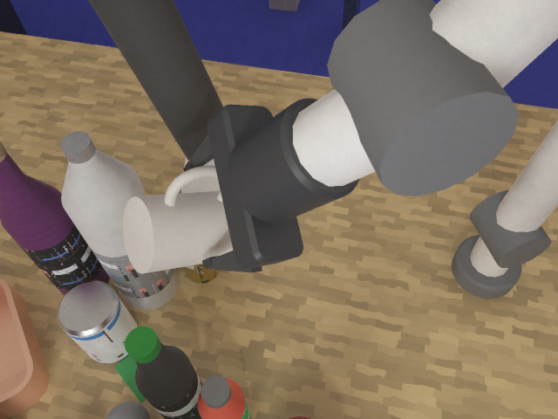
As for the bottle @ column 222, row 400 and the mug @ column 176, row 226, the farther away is the bottle.
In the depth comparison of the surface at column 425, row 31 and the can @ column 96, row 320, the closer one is the surface at column 425, row 31.
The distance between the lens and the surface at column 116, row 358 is 0.684 metres.
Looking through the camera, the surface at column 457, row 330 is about 0.705 metres away.
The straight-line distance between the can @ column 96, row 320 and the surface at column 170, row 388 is 0.150 metres.
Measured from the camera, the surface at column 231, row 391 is 0.543 metres away.
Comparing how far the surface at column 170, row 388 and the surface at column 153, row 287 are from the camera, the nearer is the surface at column 170, row 388.
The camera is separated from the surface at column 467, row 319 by 0.714 metres.
